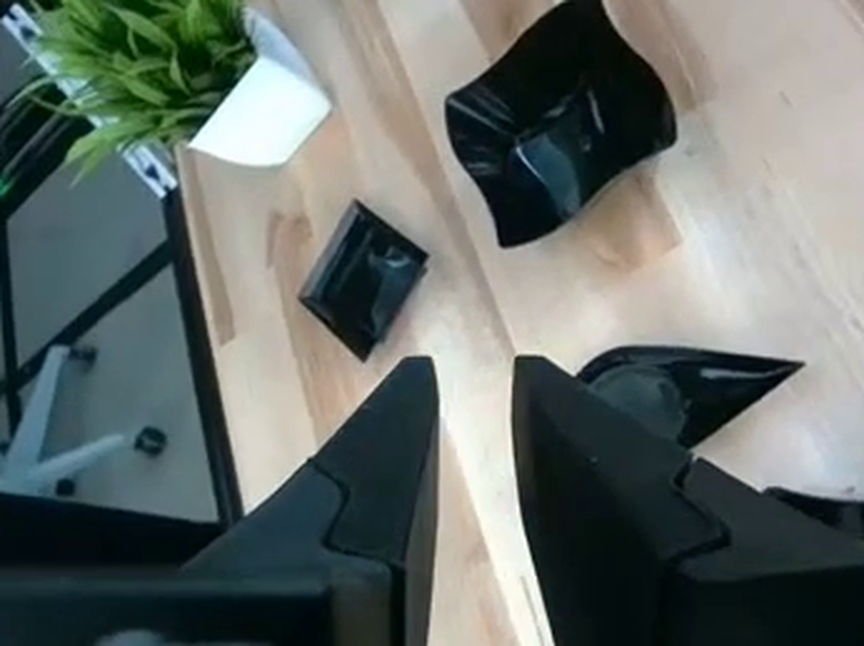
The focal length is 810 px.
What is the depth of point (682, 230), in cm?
32.5
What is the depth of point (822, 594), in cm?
4.3
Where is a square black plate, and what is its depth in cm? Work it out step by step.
Pixel: (370, 268)
Endpoints: (330, 331), (393, 229)
Apparent span = √((393 − 330)² + (331 − 229)²) = 120 px
Real span ≈ 6.1 cm
Depth = focal length × real span ÷ apparent span = 810 × 6.1 ÷ 120 = 41.2 cm
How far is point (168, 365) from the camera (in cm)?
185.4
